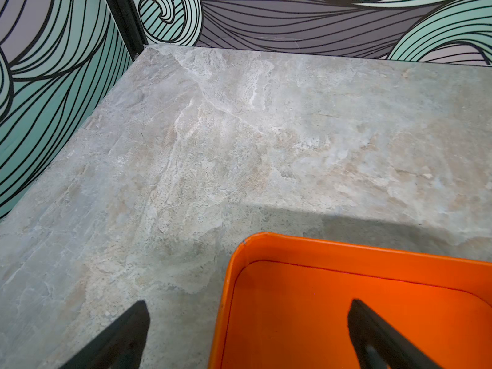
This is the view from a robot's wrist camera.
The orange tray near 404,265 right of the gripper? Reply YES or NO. YES
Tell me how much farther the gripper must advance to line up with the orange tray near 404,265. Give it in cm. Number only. 2.8
